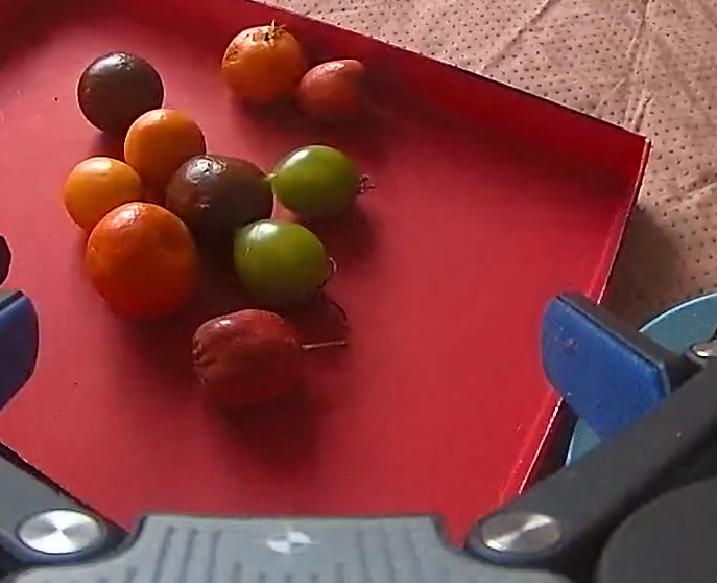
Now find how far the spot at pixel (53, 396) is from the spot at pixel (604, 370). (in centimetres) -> 20.2
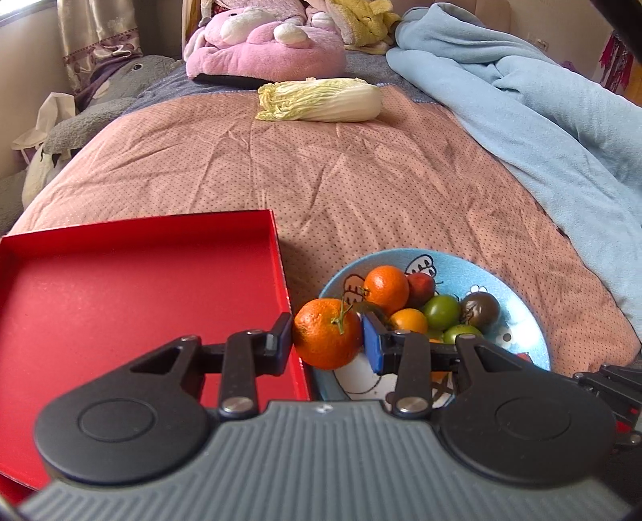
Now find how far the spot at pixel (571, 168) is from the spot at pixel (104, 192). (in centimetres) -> 67.7
